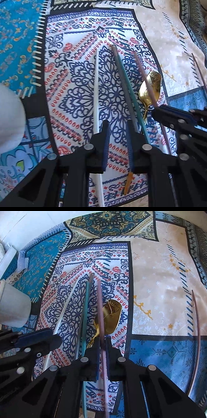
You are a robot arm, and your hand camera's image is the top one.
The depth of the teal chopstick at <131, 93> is sixteen centimetres.
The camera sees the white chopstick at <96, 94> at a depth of fifteen centimetres.
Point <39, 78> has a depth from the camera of fourteen centimetres.
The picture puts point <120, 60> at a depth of sixteen centimetres.
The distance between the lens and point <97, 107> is fifteen centimetres.
